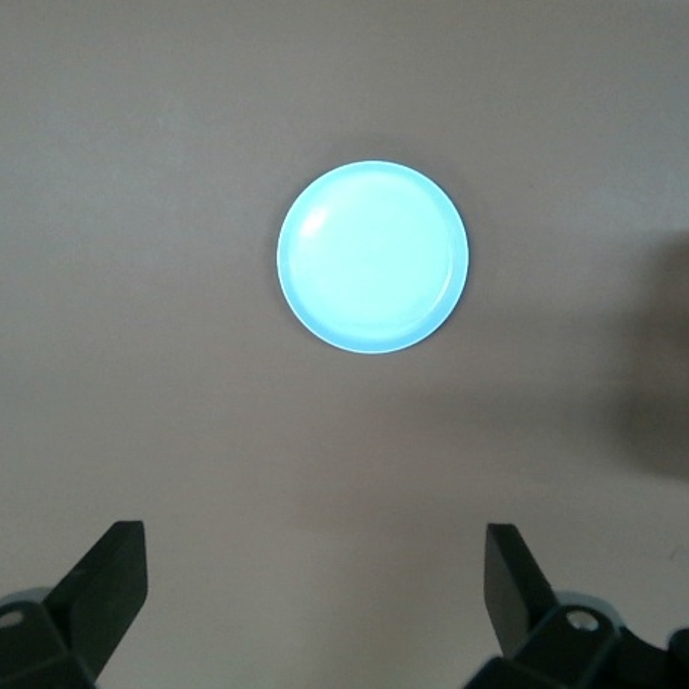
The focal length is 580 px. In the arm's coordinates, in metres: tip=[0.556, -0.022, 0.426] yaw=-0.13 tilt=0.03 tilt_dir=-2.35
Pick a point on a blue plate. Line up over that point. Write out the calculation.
Blue plate: pixel (372, 256)
Spot straight below the gripper: (350, 353)
Gap right in the image ≈ 0.024 m
Gap up in the image ≈ 0.095 m
Image right, in the arm's axes = (cos(yaw), sin(yaw)) = (cos(-0.13), sin(-0.13)) = (0.992, -0.130)
Image up, in the arm's axes = (-sin(yaw), cos(yaw)) = (0.130, 0.992)
Move = gap right * image right + gap up * image up = 0.024 * (0.992, -0.130) + 0.095 * (0.130, 0.992) = (0.036, 0.091) m
Goal = tip + move = (0.556, -0.022) + (0.036, 0.091) = (0.592, 0.069) m
Distance to move = sqrt(0.036^2 + 0.091^2) = 0.098 m
Already lined up (within 0.02 m)? 0.098 >= 0.02, so no
